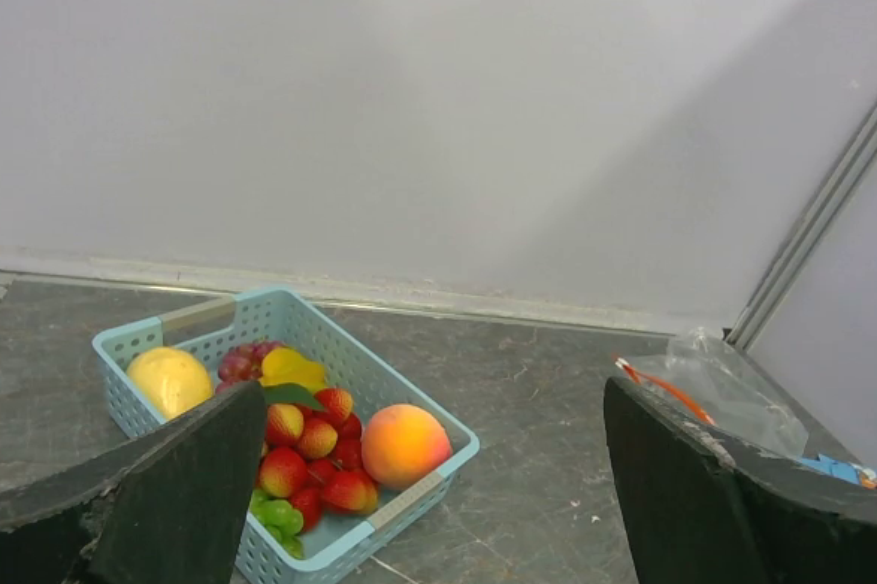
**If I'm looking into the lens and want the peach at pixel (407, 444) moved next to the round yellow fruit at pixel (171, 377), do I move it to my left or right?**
right

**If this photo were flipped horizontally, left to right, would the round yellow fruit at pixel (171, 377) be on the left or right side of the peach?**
right

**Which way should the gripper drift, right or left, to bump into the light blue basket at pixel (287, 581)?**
left

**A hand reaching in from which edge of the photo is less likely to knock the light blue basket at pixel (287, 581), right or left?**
right

